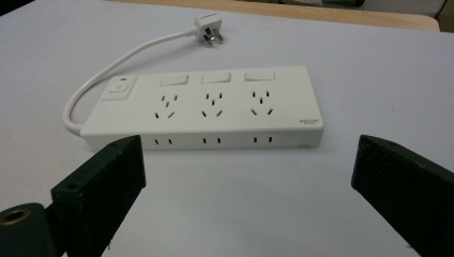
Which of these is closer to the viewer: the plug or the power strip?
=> the power strip
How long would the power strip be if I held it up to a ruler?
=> approx. 21 cm
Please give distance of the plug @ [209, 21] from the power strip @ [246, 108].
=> approx. 17 cm
